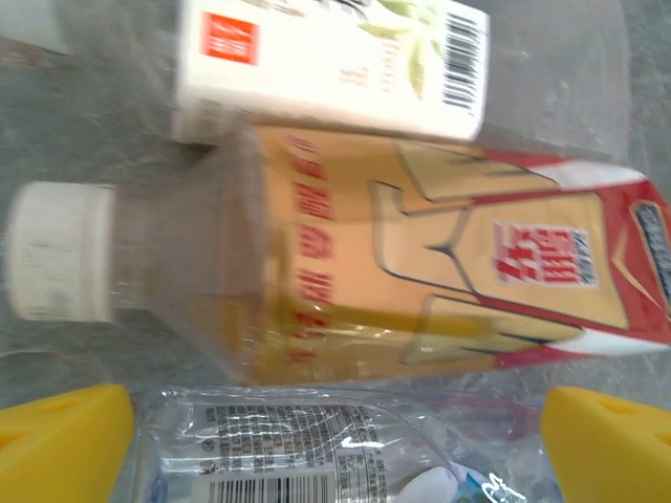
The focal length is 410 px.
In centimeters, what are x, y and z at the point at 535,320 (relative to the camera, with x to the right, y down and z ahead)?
(5.0, 1.7, 10.1)

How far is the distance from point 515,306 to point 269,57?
0.082 metres

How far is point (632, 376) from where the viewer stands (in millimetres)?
217

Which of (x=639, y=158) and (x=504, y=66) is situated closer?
(x=504, y=66)

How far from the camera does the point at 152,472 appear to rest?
0.385ft

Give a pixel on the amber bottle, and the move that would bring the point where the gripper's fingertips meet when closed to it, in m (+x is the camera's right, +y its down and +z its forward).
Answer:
(419, 272), offset (0.018, -0.030, -0.005)

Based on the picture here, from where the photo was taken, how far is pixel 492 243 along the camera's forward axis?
0.099 metres

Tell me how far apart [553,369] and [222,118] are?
7.25 inches

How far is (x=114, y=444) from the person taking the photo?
0.292ft

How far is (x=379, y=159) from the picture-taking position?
0.312 ft

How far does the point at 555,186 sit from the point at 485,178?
0.080 ft

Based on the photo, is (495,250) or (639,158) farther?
(639,158)

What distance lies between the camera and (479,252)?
96 mm

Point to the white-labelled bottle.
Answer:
(336, 63)

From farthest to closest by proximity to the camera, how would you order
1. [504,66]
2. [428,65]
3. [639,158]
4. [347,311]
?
[639,158], [504,66], [428,65], [347,311]

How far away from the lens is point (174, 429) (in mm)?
123

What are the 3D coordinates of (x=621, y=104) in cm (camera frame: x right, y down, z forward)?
(16.0, -8.2, 22.5)

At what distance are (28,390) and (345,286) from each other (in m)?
0.096

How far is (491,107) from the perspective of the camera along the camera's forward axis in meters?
0.186

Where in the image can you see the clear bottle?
(304,445)
